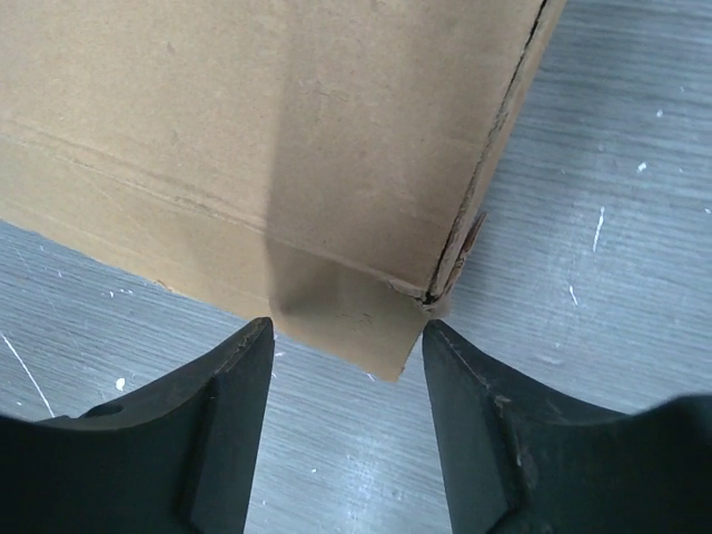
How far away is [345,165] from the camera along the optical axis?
12.8 centimetres

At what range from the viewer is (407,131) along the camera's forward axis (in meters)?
0.121

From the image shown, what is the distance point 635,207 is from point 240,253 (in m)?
0.140

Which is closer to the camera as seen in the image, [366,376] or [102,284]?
[366,376]

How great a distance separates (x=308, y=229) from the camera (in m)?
0.137

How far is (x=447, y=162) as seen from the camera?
12.0 cm

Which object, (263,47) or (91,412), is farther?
(263,47)

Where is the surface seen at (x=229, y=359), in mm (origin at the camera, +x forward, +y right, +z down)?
(104, -29, 21)

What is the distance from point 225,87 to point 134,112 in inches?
1.33

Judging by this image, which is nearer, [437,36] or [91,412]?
[91,412]

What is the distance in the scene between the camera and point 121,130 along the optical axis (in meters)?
0.143

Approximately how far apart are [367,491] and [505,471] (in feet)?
0.591

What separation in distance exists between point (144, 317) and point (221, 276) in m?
0.104

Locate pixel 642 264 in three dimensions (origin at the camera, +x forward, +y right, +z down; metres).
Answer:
(0.159, 0.108, -0.003)

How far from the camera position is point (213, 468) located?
0.086 m

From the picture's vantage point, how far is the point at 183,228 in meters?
0.149

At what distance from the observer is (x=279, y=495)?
0.808 ft
